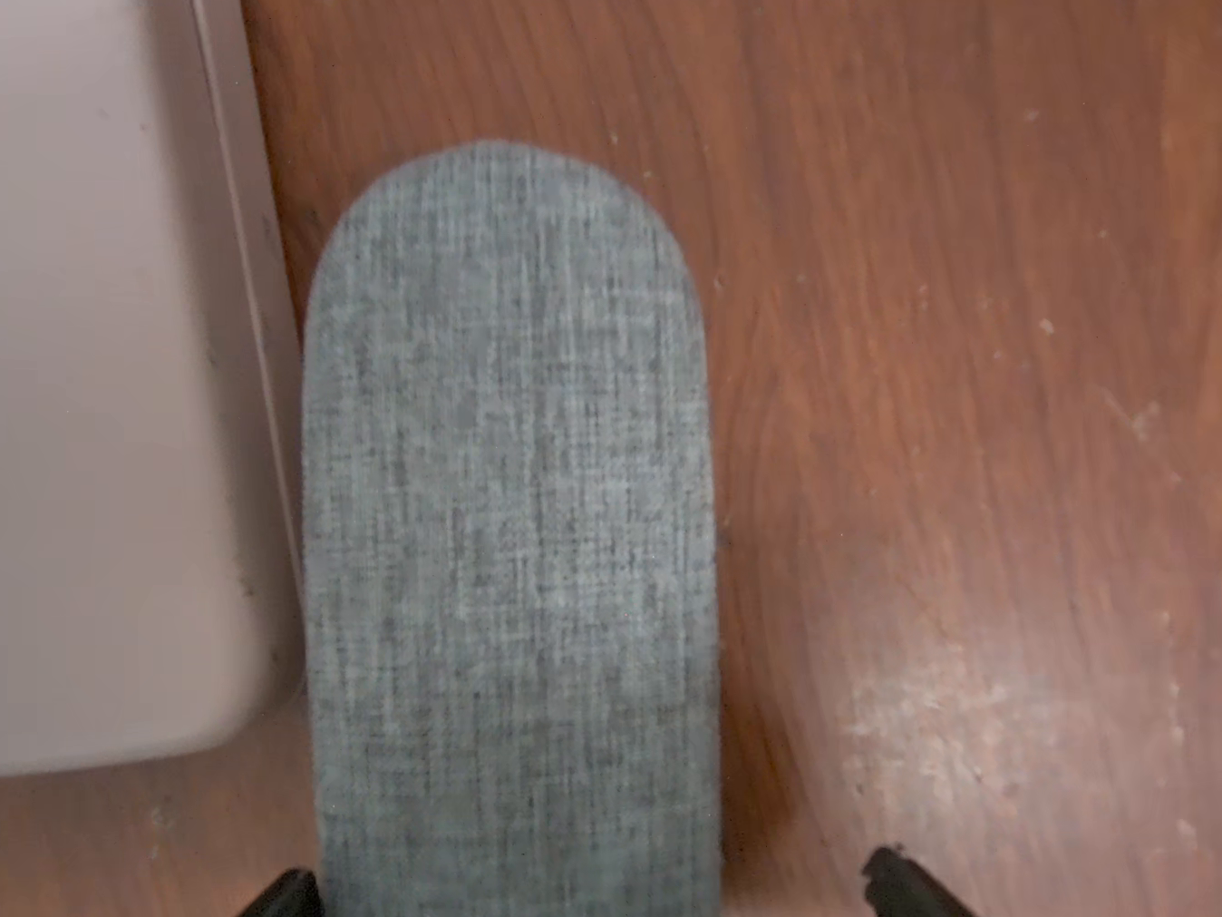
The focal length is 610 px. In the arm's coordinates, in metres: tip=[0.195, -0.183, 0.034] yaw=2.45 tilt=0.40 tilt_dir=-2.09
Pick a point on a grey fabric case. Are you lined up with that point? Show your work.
Grey fabric case: pixel (509, 542)
Spot straight below the gripper: (606, 877)
Error right in the image ≈ -0.013 m
Error up in the image ≈ 0.050 m
Image right, in the arm's axes = (cos(yaw), sin(yaw)) = (cos(2.45), sin(2.45)) = (-0.770, 0.638)
Image up, in the arm's axes = (-sin(yaw), cos(yaw)) = (-0.638, -0.770)
Move = error right × image right + error up × image up = -0.013 × (-0.770, 0.638) + 0.050 × (-0.638, -0.770) = (-0.022, -0.047) m
Target = tip + move = (0.195, -0.183) + (-0.022, -0.047) = (0.173, -0.230) m
Length of the move = √((-0.022)² + (-0.047)²) = 0.052 m
Lined up (within 0.02 m)? 0.052 ≥ 0.02, so no
